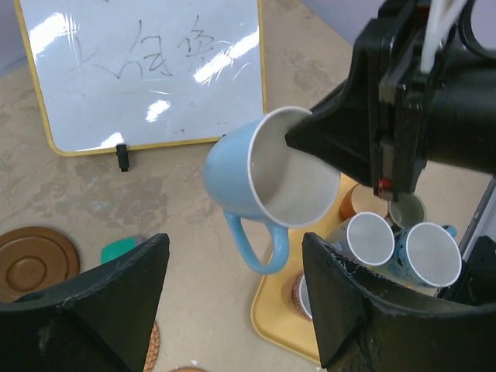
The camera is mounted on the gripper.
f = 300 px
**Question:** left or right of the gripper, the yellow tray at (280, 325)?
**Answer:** right

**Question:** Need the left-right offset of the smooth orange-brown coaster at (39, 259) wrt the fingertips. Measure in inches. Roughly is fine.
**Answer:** 10 to the left

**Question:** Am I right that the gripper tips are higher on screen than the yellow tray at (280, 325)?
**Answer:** yes

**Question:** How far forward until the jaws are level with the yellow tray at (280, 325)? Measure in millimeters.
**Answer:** 54

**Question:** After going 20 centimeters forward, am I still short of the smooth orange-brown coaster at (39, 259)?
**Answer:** no

